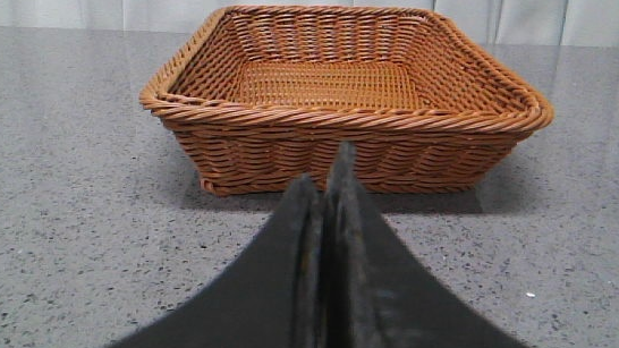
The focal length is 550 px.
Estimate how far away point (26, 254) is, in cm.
28.3
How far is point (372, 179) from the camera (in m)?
0.342
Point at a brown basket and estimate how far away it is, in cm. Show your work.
Pixel: (347, 119)
Opposite edges: (141, 102), (542, 96)
Size in pixels = √((542 − 141)² + (102 − 96)²) = 401 px
True size ≈ 24.0 cm
Depth = focal length × true size / size in pixels = 550 × 24.0 / 401 = 32.9 cm
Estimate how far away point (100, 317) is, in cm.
24.2
